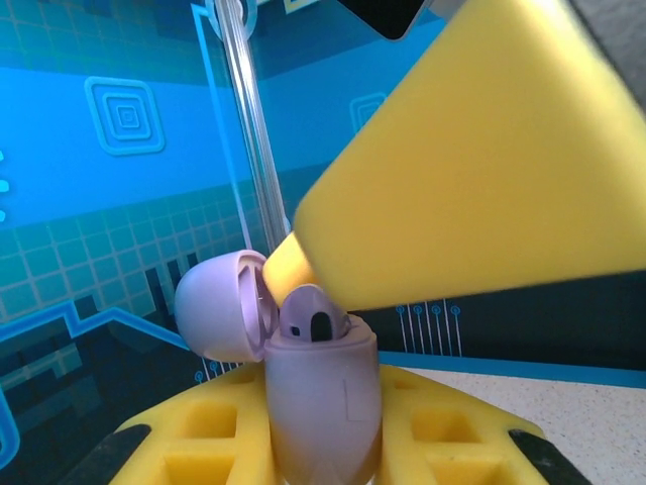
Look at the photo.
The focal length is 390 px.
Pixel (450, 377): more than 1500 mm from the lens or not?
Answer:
No.
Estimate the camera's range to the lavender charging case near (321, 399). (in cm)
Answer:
Depth: 6.8 cm.
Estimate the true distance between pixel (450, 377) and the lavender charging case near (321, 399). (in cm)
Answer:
Straight line: 69.3 cm.
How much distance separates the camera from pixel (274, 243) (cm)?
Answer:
Somewhere near 87.4 cm.
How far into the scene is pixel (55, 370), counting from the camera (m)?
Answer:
Close to 0.497 m.
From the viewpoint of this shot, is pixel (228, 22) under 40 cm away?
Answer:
No.
